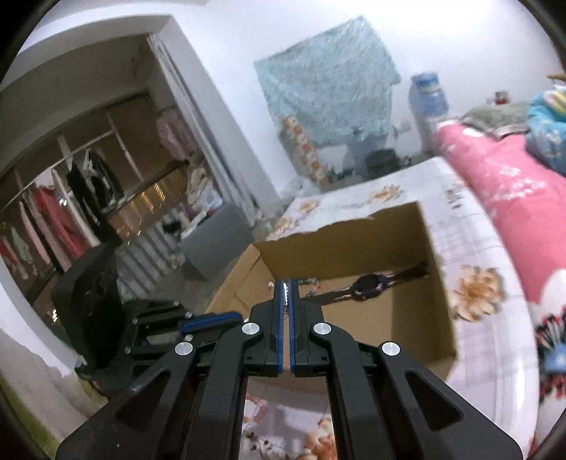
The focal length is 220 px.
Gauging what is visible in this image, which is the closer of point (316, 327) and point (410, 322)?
point (316, 327)

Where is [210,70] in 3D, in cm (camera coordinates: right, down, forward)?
(-68.3, -139.4, 139.0)

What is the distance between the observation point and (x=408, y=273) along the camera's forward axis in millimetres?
285

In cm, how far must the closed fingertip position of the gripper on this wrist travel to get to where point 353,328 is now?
18.7

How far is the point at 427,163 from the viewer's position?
531 millimetres

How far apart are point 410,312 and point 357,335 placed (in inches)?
3.04

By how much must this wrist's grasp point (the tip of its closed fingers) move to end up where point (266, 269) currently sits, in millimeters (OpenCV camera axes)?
(-45, 31, 274)

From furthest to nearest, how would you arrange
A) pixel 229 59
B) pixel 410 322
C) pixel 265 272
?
pixel 229 59 → pixel 265 272 → pixel 410 322

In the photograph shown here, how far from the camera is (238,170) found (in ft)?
6.109

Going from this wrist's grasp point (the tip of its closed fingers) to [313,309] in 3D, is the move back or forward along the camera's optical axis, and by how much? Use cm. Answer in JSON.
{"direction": "back", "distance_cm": 3.7}

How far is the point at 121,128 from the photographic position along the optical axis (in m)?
1.954

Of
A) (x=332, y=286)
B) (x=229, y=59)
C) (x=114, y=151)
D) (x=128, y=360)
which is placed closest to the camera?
(x=128, y=360)

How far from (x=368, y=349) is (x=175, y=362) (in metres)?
0.069

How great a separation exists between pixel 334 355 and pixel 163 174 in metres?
2.932

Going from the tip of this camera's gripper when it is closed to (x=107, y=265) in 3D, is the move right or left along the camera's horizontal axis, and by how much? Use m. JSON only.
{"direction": "left", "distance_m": 0.171}

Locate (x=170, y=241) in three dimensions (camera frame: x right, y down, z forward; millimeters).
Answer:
(-1456, 106, 2366)

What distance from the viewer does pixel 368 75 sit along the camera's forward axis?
143.0 cm

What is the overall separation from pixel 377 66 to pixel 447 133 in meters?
1.368

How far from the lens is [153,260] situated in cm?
218.0

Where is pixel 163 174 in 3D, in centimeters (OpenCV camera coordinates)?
(-162.2, -74.9, 237.8)

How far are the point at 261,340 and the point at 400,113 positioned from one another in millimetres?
2067

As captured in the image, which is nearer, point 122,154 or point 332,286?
point 332,286

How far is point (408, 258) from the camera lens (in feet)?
0.938

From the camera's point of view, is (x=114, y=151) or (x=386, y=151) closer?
(x=386, y=151)

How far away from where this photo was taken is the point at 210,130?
5.496 ft

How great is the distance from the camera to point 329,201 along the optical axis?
2.177 feet

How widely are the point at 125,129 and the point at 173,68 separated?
1.269m
